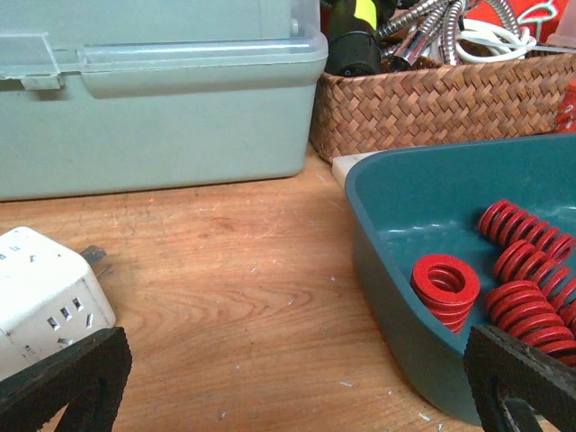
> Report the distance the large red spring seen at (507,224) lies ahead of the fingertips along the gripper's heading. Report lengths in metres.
0.142
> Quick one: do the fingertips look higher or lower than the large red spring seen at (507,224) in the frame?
lower
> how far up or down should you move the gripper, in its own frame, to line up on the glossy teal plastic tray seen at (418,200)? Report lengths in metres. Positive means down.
0.024
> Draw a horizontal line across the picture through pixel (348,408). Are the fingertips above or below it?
above
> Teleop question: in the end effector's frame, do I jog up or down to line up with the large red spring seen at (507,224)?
down
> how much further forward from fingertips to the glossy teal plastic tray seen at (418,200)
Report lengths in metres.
0.162
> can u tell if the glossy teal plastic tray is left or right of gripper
right
